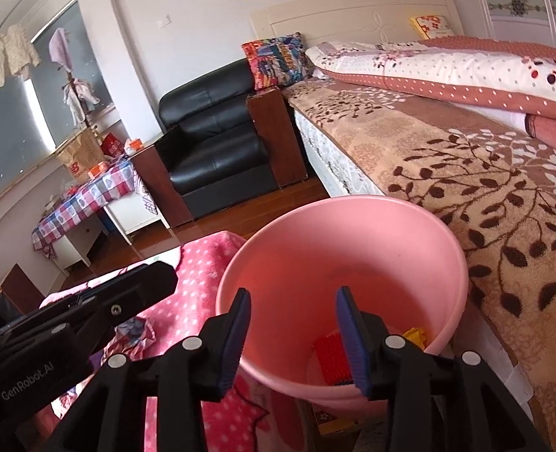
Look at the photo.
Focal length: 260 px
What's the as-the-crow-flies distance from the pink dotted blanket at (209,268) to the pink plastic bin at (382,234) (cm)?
approx 21.6 cm
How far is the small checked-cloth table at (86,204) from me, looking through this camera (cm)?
Close to 139.8 cm.
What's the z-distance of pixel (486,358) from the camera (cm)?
About 19.0 cm.
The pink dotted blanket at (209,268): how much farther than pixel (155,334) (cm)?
It's 5.1 cm deeper.
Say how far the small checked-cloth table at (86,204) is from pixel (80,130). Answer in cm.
I get 73.4 cm.
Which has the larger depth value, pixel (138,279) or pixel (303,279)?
pixel (303,279)
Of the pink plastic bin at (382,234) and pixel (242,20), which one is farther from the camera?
I think pixel (242,20).
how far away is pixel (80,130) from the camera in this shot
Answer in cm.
Depth: 157.1 cm.
